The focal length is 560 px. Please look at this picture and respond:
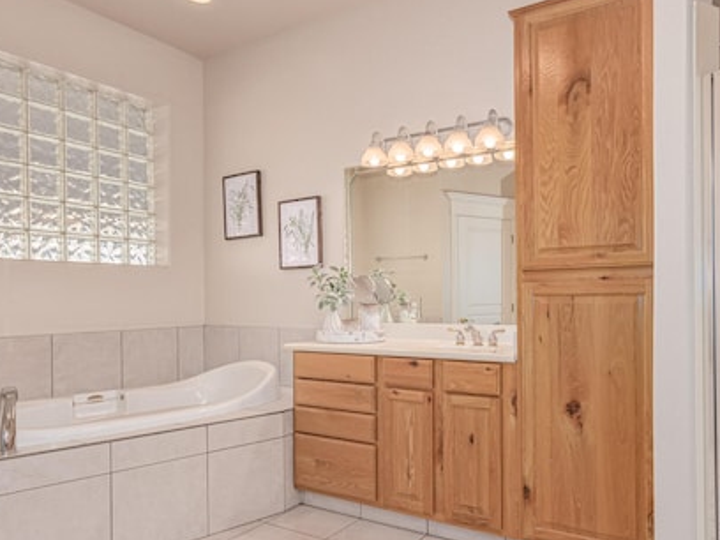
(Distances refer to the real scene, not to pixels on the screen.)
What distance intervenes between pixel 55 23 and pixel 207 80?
966mm

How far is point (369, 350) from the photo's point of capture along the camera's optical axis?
2697mm

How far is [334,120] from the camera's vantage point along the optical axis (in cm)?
355

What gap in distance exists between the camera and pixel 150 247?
4024 millimetres

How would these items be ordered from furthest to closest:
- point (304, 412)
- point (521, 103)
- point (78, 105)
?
1. point (78, 105)
2. point (304, 412)
3. point (521, 103)

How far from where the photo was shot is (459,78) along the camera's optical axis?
2977 millimetres

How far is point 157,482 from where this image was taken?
2602 millimetres

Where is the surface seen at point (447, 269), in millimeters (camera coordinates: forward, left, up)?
(2976, -481, 3)

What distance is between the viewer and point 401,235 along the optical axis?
323 cm

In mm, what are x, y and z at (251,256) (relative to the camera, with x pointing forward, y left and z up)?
(3949, 713, 83)

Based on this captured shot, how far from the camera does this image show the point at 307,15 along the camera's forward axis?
3.60m

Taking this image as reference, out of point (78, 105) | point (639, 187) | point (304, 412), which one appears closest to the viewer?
point (639, 187)

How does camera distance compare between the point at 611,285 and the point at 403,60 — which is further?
the point at 403,60

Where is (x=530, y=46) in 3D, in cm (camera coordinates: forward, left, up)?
(221, -69, 89)

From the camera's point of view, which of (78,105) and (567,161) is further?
(78,105)

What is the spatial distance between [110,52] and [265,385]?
2.31 m

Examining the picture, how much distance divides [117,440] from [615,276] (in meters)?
2.16

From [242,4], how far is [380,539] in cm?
305

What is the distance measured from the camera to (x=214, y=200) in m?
4.21

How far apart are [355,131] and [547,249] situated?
170 centimetres

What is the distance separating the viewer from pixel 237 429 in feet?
9.37

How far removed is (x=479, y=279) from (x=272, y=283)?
1542mm

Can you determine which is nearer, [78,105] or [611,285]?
[611,285]
